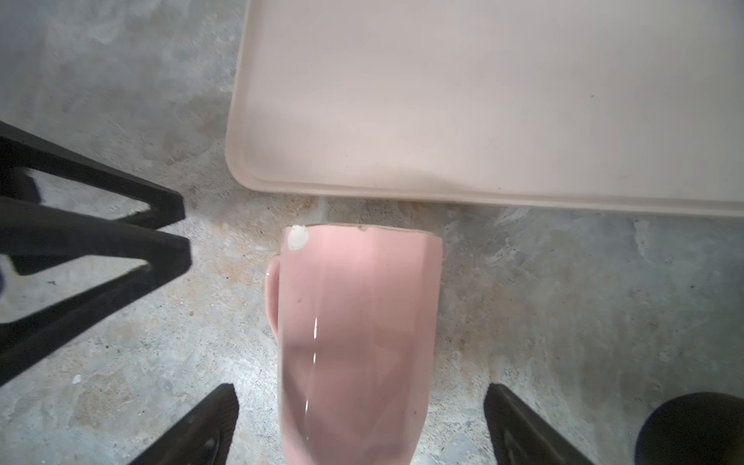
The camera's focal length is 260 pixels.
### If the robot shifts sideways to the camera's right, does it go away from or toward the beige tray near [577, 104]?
toward

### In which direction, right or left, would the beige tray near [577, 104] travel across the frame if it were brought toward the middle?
left

